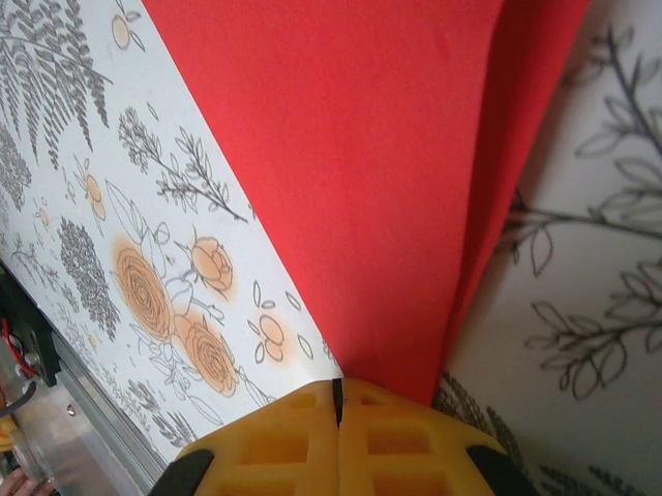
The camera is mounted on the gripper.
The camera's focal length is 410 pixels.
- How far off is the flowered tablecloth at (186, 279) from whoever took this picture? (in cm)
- 12.7 centimeters
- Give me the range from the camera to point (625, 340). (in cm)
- 5.3 centimeters
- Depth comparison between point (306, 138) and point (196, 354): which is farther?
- point (196, 354)
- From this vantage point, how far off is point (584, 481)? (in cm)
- 6.3 centimeters
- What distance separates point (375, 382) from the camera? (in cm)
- 8.4 centimeters
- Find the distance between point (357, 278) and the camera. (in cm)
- 7.6 centimeters
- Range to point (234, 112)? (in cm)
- 8.2 centimeters
